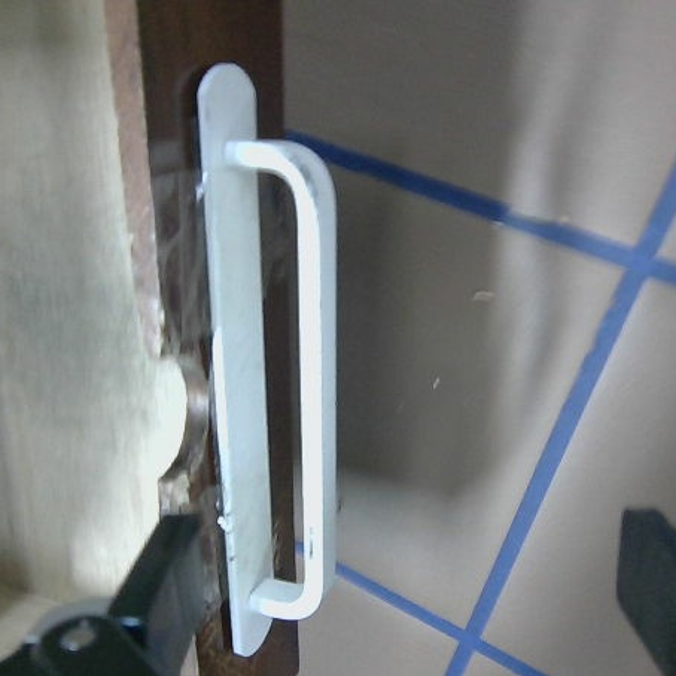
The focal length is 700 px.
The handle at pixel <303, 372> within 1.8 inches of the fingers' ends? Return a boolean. false
